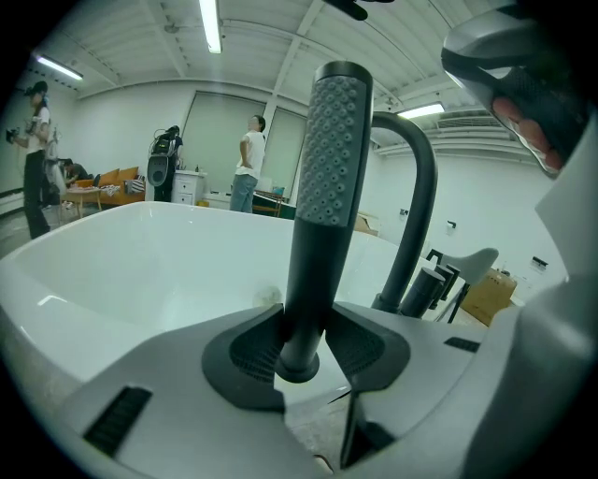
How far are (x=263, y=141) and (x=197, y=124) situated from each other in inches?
73.88

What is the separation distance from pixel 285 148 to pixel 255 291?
2.949m

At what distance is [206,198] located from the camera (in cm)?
233.5

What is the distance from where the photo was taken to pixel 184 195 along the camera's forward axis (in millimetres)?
1832

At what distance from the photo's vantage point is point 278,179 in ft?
9.433

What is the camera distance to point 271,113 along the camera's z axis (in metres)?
2.256

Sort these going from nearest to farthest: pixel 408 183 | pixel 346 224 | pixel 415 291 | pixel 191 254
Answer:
pixel 346 224, pixel 415 291, pixel 191 254, pixel 408 183

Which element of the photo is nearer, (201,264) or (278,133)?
(201,264)

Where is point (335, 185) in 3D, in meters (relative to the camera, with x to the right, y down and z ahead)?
(0.020, -0.029, 0.075)

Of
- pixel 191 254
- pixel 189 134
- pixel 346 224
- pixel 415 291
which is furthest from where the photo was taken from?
pixel 189 134

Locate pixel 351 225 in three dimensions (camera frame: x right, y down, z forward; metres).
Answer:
(0.030, -0.007, 0.079)

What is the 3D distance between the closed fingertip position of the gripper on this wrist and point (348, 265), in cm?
92.2

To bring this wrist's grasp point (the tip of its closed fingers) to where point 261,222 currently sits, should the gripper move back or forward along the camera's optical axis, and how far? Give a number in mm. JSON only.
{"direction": "forward", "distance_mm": 614}

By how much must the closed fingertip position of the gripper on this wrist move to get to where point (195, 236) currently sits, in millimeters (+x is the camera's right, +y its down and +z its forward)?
(-511, -61, 476)

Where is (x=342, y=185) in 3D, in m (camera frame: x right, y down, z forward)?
(0.024, -0.030, 0.076)

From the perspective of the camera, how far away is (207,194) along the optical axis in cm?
233.0

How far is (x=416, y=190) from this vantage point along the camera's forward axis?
12.1 centimetres

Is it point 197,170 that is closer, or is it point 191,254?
point 191,254

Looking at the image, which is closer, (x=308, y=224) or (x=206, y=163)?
(x=308, y=224)

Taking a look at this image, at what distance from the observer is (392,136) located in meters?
2.555

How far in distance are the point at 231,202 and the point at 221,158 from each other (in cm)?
156.8

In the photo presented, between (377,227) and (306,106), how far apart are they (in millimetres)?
3104

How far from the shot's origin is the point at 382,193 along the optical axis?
3.299 meters

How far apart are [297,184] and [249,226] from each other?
247.8 cm

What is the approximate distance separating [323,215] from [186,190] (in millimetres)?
2628

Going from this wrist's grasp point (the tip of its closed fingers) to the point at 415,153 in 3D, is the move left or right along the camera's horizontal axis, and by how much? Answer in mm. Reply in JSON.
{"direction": "right", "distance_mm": 123}

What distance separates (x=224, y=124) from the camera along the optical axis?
208.0cm
